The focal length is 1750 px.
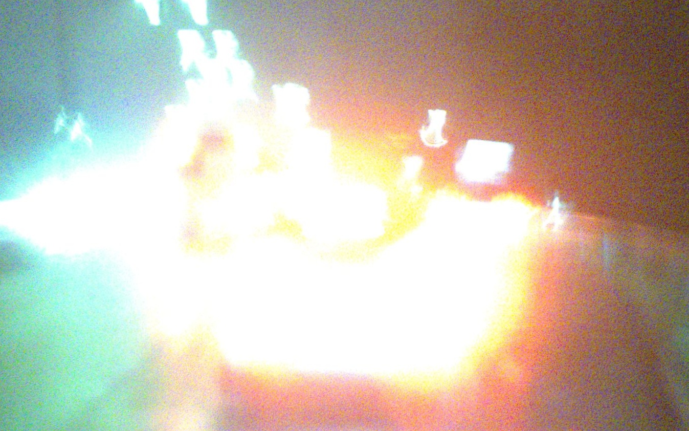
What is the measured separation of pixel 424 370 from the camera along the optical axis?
11409 millimetres

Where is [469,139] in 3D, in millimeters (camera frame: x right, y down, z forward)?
(5281, -3178, 74144)

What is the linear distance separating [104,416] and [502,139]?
62.6 m

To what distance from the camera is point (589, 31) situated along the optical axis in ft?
170

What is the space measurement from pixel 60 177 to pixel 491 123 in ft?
102

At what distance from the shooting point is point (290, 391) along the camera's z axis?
11392mm

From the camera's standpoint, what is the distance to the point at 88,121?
4673cm

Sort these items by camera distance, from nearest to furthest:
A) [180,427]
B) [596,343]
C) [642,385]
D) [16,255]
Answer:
1. [180,427]
2. [642,385]
3. [596,343]
4. [16,255]

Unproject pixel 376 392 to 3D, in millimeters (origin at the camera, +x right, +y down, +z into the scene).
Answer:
(210, 1147, 11410)

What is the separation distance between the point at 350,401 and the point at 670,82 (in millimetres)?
45745

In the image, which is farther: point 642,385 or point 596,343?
point 596,343

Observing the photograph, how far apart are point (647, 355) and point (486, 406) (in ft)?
17.9

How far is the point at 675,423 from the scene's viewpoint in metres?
11.8

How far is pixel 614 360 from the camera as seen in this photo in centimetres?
1607

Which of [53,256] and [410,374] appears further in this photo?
[53,256]

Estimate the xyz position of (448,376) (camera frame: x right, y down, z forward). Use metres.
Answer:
(0.68, 1.05, 11.47)

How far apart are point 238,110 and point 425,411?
66.3 m

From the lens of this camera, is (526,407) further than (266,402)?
Yes

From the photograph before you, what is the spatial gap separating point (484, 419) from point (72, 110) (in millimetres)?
36121

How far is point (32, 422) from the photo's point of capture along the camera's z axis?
11.6 metres

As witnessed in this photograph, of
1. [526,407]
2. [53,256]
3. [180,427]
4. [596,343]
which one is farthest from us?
[53,256]

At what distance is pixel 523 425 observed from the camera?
11705mm

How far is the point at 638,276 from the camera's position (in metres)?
30.5
